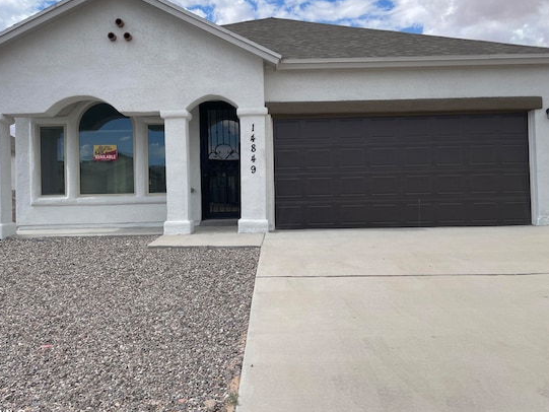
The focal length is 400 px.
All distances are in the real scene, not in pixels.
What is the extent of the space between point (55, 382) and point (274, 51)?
27.8ft

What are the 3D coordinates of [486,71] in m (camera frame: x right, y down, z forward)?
(5.08, -3.23, 9.53)

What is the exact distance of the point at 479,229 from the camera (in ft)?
30.2

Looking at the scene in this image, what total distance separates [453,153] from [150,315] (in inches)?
317

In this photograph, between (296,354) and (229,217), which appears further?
(229,217)

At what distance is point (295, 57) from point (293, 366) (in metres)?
7.74

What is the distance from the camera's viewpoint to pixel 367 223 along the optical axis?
31.7ft

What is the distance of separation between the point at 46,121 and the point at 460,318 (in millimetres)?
10809

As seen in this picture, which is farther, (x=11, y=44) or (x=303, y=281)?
(x=11, y=44)

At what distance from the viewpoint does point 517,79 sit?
955 cm

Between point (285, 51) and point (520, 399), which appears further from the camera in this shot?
point (285, 51)

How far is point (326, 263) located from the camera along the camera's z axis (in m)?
6.36

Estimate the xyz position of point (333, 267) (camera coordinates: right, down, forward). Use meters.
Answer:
(0.90, 0.93, 6.13)

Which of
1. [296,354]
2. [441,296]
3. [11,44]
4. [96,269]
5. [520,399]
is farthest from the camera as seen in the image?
[11,44]

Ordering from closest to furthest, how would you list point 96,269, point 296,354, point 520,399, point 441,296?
point 520,399 → point 296,354 → point 441,296 → point 96,269

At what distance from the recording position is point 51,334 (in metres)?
3.84

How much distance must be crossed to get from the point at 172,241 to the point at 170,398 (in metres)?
5.71

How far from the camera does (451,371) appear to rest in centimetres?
305

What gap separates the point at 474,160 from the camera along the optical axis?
9569 mm

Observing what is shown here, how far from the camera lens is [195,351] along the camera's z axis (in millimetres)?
3438

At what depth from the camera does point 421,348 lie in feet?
11.3

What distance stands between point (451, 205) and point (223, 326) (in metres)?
7.45

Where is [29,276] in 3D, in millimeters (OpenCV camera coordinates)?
(-3662, 1053, 5987)
